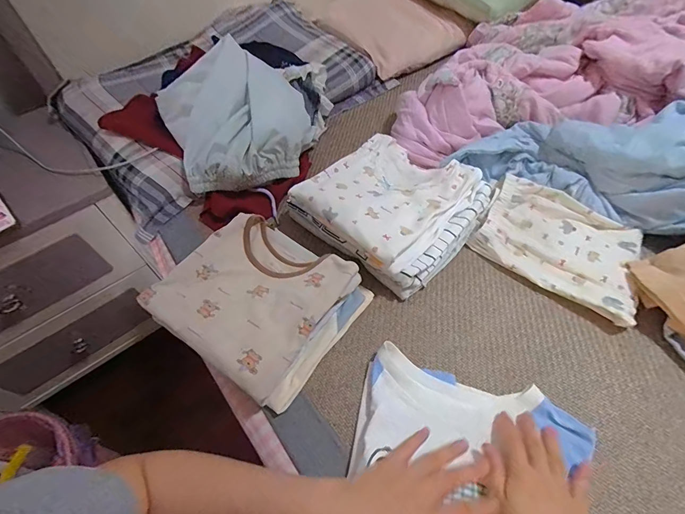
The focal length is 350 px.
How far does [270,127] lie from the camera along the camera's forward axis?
0.647m

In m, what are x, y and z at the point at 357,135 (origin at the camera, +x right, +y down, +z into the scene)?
(0.037, -0.296, 0.860)

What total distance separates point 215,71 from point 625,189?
29.26 inches

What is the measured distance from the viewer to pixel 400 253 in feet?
1.631

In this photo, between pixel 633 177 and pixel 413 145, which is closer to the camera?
pixel 633 177

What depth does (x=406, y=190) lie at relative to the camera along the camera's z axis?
0.597 metres

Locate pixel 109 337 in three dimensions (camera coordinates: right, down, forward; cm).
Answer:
(-58.0, 20.0, 87.6)

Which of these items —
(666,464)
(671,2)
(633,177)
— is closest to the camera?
(666,464)

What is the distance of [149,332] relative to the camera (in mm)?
936

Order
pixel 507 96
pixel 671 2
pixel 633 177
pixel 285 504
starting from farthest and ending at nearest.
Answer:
pixel 671 2 → pixel 507 96 → pixel 633 177 → pixel 285 504

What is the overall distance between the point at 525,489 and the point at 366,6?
1248mm

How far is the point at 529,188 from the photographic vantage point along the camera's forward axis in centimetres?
58.8

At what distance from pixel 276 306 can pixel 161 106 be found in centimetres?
49.0

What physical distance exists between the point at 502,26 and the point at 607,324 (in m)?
0.809

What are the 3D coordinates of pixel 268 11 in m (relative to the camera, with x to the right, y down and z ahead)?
(-0.213, -0.709, 1.019)

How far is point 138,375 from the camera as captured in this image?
963 mm

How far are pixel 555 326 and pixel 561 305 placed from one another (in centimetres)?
4.1

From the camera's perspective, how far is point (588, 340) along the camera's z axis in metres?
0.491

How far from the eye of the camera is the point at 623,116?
710 millimetres

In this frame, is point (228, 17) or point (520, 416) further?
point (228, 17)

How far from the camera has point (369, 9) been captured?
3.562 ft

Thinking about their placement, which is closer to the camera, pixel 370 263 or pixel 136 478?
pixel 136 478

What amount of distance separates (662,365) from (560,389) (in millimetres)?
142
